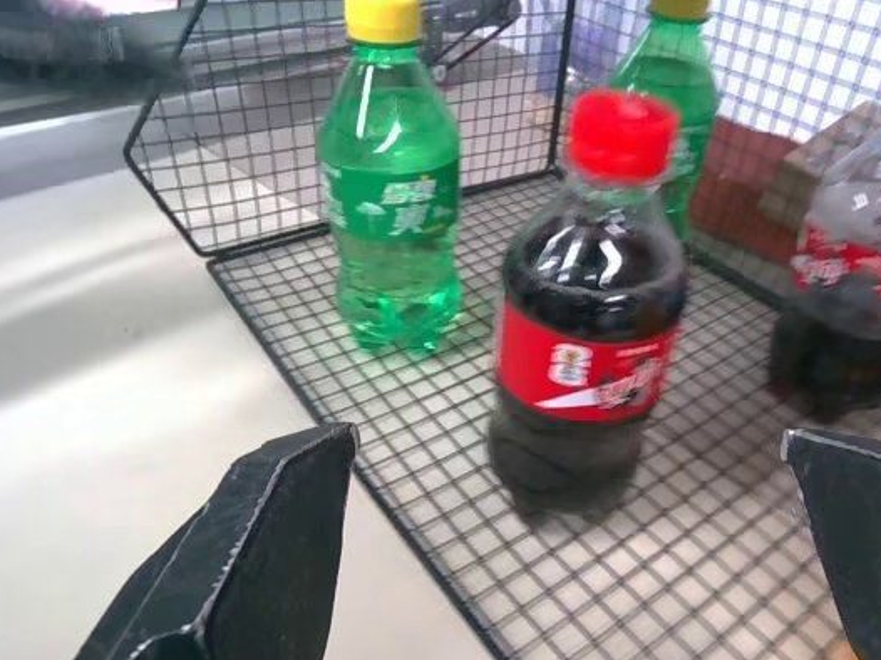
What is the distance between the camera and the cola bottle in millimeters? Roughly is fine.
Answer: About 201 millimeters from the camera.
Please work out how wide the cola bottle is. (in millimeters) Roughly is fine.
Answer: 58 millimeters wide.
